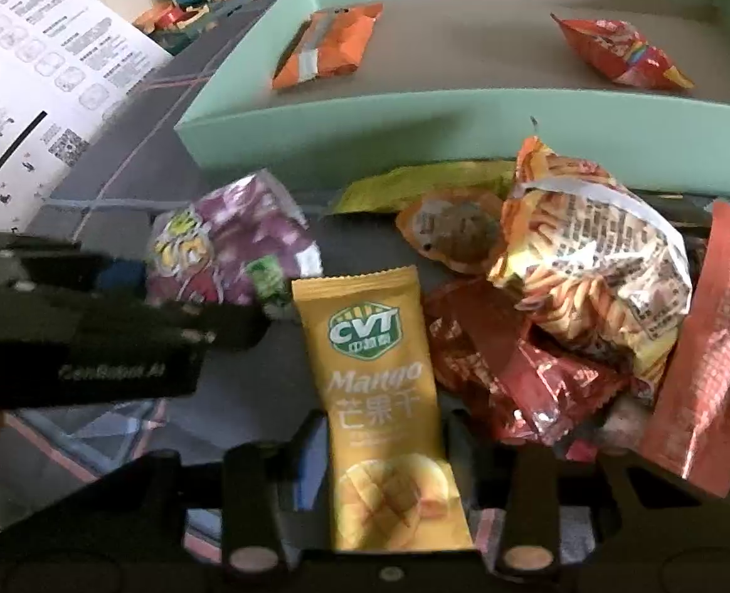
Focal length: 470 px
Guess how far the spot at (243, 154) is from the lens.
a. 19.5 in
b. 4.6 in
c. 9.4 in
c
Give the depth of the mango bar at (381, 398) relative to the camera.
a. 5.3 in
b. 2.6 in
a
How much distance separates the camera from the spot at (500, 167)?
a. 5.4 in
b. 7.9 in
b
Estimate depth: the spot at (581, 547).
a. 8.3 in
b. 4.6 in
b
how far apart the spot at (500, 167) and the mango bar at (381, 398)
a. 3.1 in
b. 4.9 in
b
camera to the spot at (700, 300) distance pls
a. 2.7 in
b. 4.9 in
b
